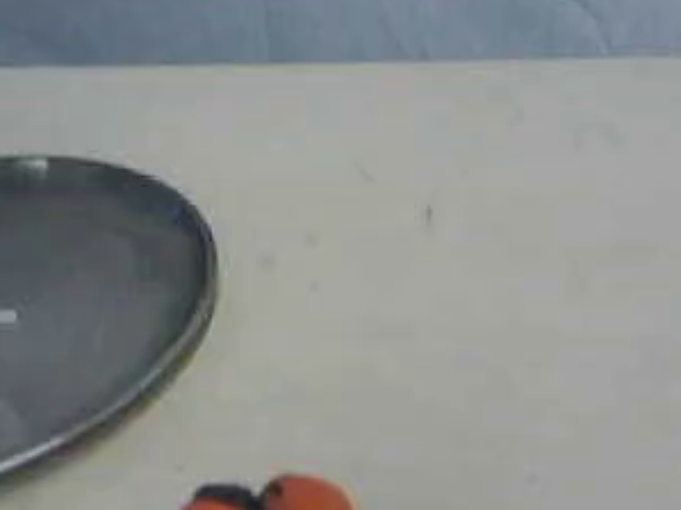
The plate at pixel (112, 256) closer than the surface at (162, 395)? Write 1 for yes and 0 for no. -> 0
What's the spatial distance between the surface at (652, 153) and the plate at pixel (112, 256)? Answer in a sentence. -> A straight line from the surface at (652, 153) to the plate at pixel (112, 256) would be 26.7 cm long.
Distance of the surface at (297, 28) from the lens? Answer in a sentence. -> The estimated depth of the surface at (297, 28) from the camera is 83.1 cm.
